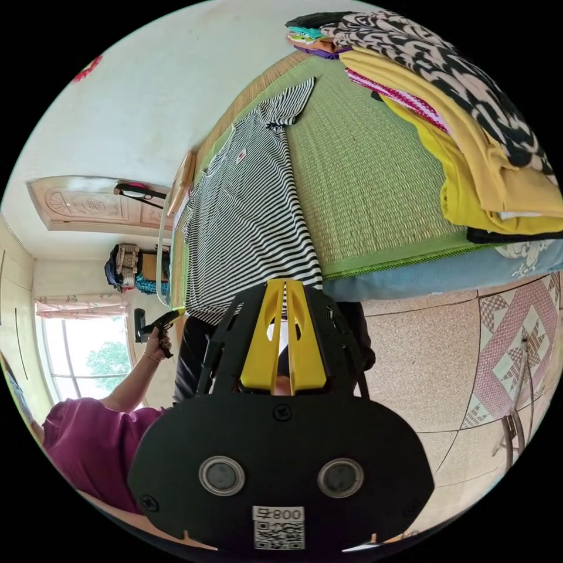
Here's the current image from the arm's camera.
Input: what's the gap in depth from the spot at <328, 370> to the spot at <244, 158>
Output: 13.3 inches.
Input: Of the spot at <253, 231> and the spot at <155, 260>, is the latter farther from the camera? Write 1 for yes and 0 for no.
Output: 1
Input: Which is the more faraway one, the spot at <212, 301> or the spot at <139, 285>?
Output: The spot at <139, 285>.
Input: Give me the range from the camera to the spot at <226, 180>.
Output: 18.7 inches.
